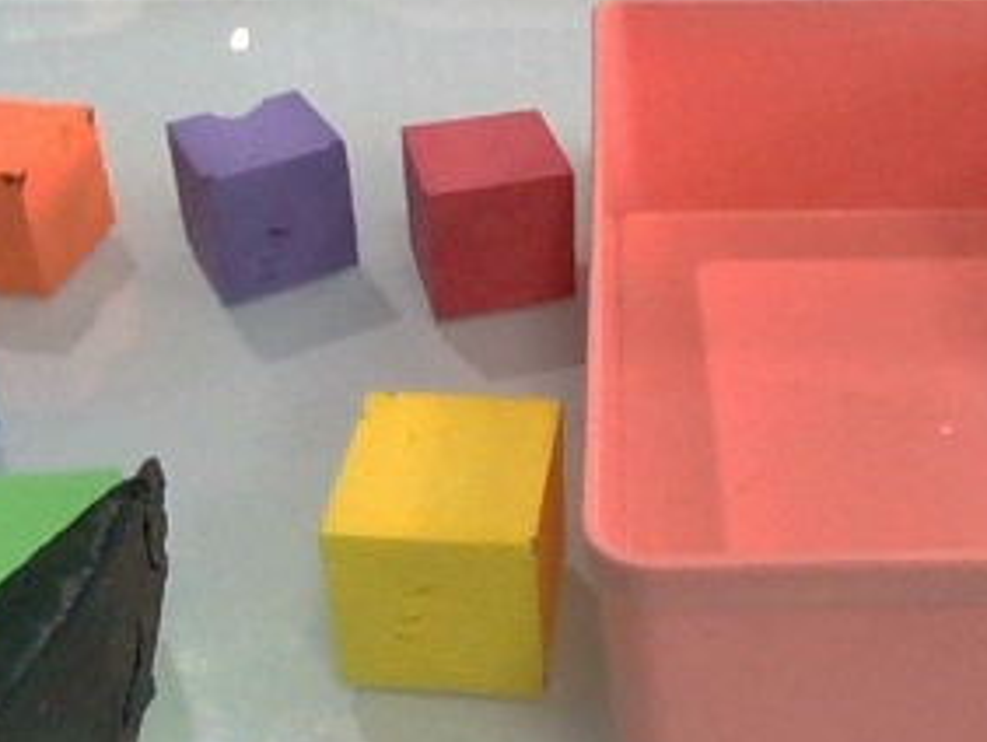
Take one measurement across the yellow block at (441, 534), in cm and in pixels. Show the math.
True span ≈ 8.6 cm
Edges: (441, 393), (441, 691)
Apparent span = 691 − 393 = 298 px
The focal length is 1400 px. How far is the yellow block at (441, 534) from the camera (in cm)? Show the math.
Distance = focal length × true span ÷ apparent span = 1400 × 8.6 ÷ 298 = 40.4 cm
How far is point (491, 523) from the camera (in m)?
0.377
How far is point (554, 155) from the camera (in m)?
0.562
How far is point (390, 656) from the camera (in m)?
0.401
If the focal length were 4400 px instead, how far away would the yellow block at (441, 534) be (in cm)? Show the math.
Distance = focal length × true span ÷ apparent span = 4400 × 8.6 ÷ 298 = 127.0 cm
